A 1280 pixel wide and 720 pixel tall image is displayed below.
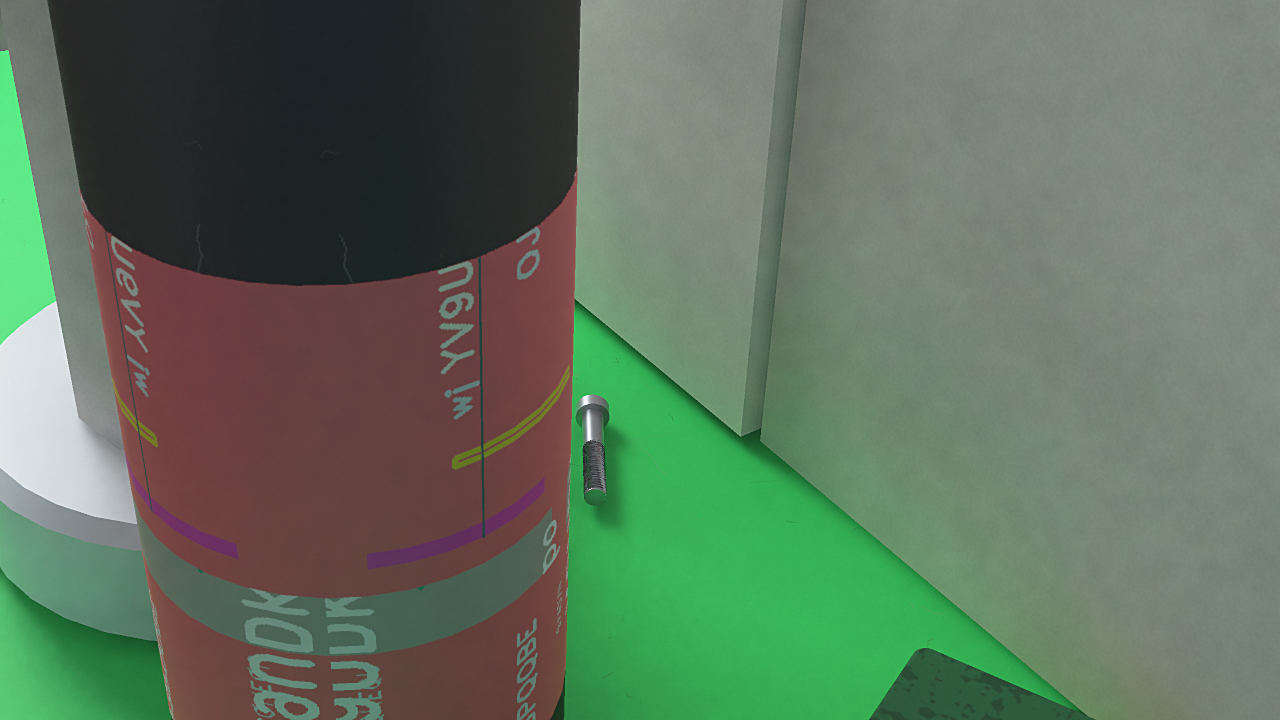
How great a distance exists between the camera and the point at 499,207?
229 mm

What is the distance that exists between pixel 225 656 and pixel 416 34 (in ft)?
0.382

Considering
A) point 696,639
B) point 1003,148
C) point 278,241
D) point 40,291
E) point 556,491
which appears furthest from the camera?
point 40,291

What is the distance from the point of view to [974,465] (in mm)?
372

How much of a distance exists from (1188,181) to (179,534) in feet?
0.617

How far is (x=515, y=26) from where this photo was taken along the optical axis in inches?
8.51

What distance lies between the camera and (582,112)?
0.458m

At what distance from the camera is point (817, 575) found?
0.402 m

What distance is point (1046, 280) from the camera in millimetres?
335

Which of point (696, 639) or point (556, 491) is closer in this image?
point (556, 491)

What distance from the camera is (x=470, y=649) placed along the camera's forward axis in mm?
272

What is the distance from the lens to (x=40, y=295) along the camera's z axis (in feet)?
1.610

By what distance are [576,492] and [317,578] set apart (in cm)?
17.5

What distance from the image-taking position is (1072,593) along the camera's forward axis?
1.172 feet

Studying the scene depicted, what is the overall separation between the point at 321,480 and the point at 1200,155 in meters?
0.167

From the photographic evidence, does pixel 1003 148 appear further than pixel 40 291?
No

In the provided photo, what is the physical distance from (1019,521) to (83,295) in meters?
0.213

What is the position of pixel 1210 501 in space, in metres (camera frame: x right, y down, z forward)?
(0.111, 0.028, 0.316)

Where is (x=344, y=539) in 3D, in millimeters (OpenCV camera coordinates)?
(-45, 27, 248)

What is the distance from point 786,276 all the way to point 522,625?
15.8 cm

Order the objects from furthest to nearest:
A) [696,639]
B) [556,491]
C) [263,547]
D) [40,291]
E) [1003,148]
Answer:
[40,291] → [696,639] → [1003,148] → [556,491] → [263,547]

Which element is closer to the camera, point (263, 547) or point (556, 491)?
point (263, 547)

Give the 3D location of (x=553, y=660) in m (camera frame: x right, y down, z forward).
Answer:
(-0.016, 0.055, 0.298)
